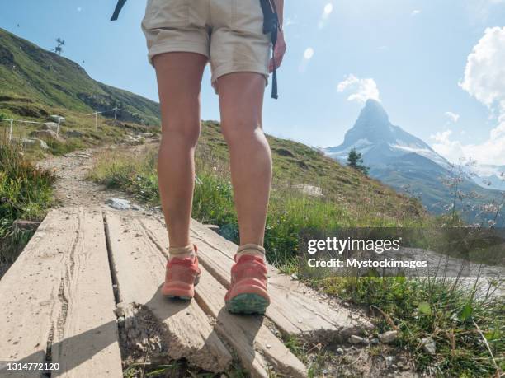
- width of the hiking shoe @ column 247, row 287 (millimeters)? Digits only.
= 87
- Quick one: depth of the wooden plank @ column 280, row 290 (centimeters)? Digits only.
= 116.6
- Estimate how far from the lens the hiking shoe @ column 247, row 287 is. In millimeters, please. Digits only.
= 974
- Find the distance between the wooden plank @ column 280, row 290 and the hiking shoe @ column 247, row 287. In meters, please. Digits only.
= 0.220
